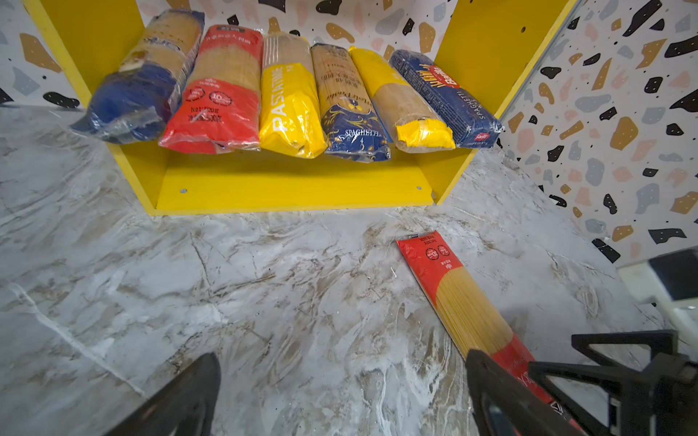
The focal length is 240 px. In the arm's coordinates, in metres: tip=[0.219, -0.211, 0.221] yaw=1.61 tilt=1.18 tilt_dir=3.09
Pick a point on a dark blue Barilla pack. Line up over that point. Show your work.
Dark blue Barilla pack: at (476, 128)
Where the gripper would land: (296, 422)
Offset right in the image: about 0.196 m
Offset up in the image: about 0.293 m
Image right, in the arm's axes = (cos(yaw), sin(yaw)) = (cos(1.61), sin(1.61)) = (-0.039, 0.999)
Image up, in the arm's axes = (-sin(yaw), cos(yaw)) = (-0.999, -0.039)
Move = offset right * image right + offset up * image up = 0.196 * (-0.039, 0.999) + 0.293 * (-0.999, -0.039) = (-0.300, 0.184) m
Target = tip + move = (0.219, -0.211) + (-0.300, 0.184) = (-0.081, -0.027) m
Length of the move = sqrt((-0.300)^2 + 0.184^2) = 0.352 m
Lined up already (within 0.02 m)? 0.352 >= 0.02, so no
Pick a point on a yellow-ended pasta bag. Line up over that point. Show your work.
Yellow-ended pasta bag: at (292, 135)
Where the gripper would land: (296, 422)
Offset right in the image: about -0.043 m
Offset up in the image: about 0.220 m
Image right, in the arm's axes = (cos(yaw), sin(yaw)) = (cos(1.61), sin(1.61)) = (-0.039, 0.999)
Image up, in the arm's axes = (-sin(yaw), cos(yaw)) = (-0.999, -0.039)
Move = offset right * image right + offset up * image up = -0.043 * (-0.039, 0.999) + 0.220 * (-0.999, -0.039) = (-0.218, -0.052) m
Target = tip + move = (0.219, -0.211) + (-0.218, -0.052) = (0.001, -0.263) m
Length of the move = sqrt((-0.218)^2 + (-0.052)^2) = 0.224 m
Lined up already (within 0.02 m)? 0.224 >= 0.02, so no
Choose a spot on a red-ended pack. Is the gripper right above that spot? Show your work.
Red-ended pack: at (214, 124)
Where the gripper would land: (296, 422)
Offset right in the image: about -0.114 m
Offset up in the image: about 0.203 m
Image right, in the arm's axes = (cos(yaw), sin(yaw)) = (cos(1.61), sin(1.61)) = (-0.039, 0.999)
Image up, in the arm's axes = (-sin(yaw), cos(yaw)) = (-0.999, -0.039)
Move = offset right * image right + offset up * image up = -0.114 * (-0.039, 0.999) + 0.203 * (-0.999, -0.039) = (-0.198, -0.122) m
Target = tip + move = (0.219, -0.211) + (-0.198, -0.122) = (0.021, -0.333) m
Length of the move = sqrt((-0.198)^2 + (-0.122)^2) = 0.233 m
Lined up (within 0.02 m)? 0.233 >= 0.02, so no
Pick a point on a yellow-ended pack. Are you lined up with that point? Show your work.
Yellow-ended pack: at (418, 129)
Where the gripper would land: (296, 422)
Offset right in the image: about 0.107 m
Offset up in the image: about 0.266 m
Image right, in the arm's axes = (cos(yaw), sin(yaw)) = (cos(1.61), sin(1.61)) = (-0.039, 0.999)
Image up, in the arm's axes = (-sin(yaw), cos(yaw)) = (-0.999, -0.039)
Move = offset right * image right + offset up * image up = 0.107 * (-0.039, 0.999) + 0.266 * (-0.999, -0.039) = (-0.270, 0.097) m
Target = tip + move = (0.219, -0.211) + (-0.270, 0.097) = (-0.051, -0.114) m
Length of the move = sqrt((-0.270)^2 + 0.097^2) = 0.287 m
Lined up (within 0.02 m)? 0.287 >= 0.02, so no
